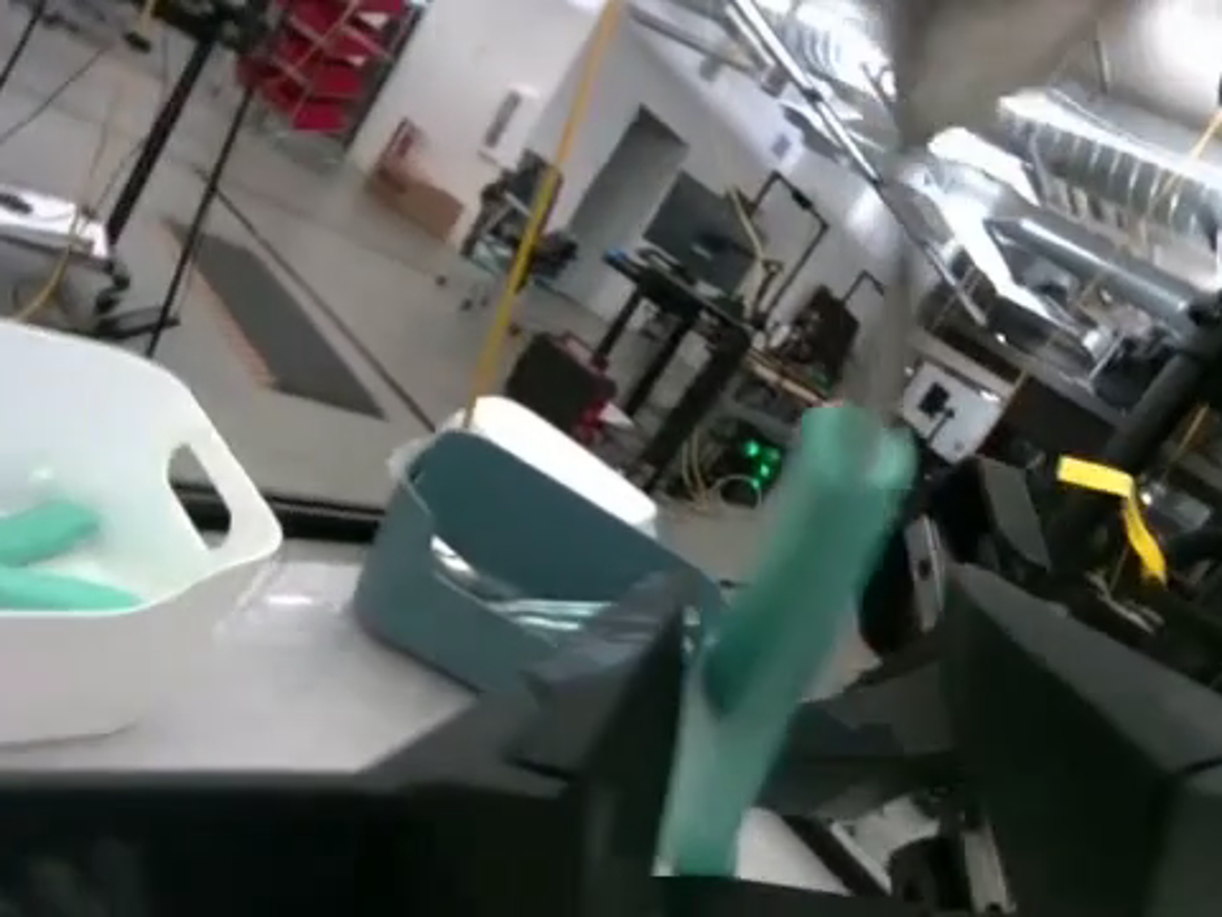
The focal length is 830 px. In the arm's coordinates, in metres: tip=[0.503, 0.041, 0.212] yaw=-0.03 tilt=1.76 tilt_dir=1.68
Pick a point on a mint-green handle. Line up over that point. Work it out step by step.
Mint-green handle: at (849, 480)
Going straight down, the gripper lands at: (775, 647)
Gap right in the picture ≈ -0.007 m (as if seen from straight overhead; perspective puts the point's pixel right of the landing spot)
Gap up in the picture ≈ -0.009 m (as if seen from straight overhead; perspective puts the point's pixel above the landing spot)
Picture right, in the arm's axes = (cos(yaw), sin(yaw)) = (cos(-0.03), sin(-0.03)) = (1.000, -0.030)
Picture up, in the arm's axes = (-sin(yaw), cos(yaw)) = (0.030, 1.000)
Move = gap right * picture right + gap up * picture up = -0.007 * (1.000, -0.030) + (-0.009) * (0.030, 1.000) = (-0.007, -0.009) m
Goal = tip + move = (0.503, 0.041) + (-0.007, -0.009) = (0.496, 0.032) m
Length of the move = sqrt((-0.007)^2 + (-0.009)^2) = 0.011 m
Lined up before the move (within 0.02 m)? 0.011 < 0.02, so yes
